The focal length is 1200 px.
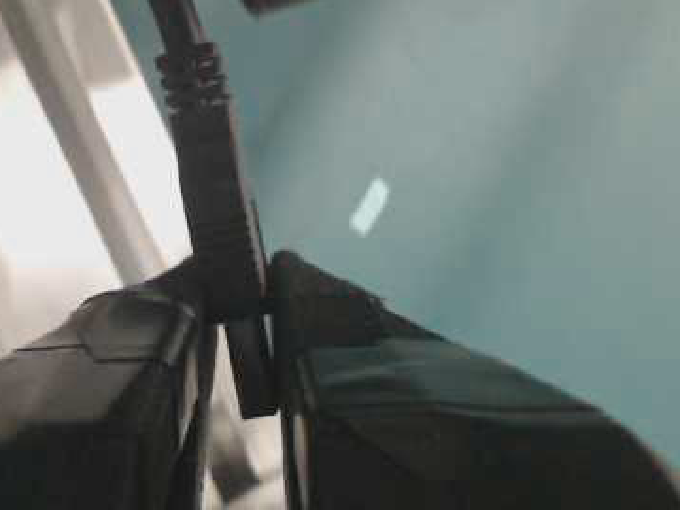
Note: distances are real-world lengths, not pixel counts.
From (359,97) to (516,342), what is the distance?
66mm

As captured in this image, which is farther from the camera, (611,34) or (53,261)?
(611,34)

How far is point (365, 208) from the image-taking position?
24.8 cm

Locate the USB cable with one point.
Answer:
(218, 210)

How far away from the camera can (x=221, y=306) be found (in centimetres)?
15.2

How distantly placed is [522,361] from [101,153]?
0.123 metres

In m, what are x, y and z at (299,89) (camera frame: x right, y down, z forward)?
(-0.008, -0.033, 0.239)

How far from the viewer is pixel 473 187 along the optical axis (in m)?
0.265

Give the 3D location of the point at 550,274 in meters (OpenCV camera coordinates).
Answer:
(0.048, 0.004, 0.277)

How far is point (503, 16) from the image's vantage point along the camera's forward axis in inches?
10.73

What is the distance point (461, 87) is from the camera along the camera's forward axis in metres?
0.265

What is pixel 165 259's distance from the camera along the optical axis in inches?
7.45

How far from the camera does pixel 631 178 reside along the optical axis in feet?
0.966

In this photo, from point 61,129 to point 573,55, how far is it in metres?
0.145

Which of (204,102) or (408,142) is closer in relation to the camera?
(204,102)

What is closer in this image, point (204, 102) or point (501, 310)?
point (204, 102)

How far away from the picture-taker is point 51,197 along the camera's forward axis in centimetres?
17.9

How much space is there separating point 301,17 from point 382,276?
0.055 meters
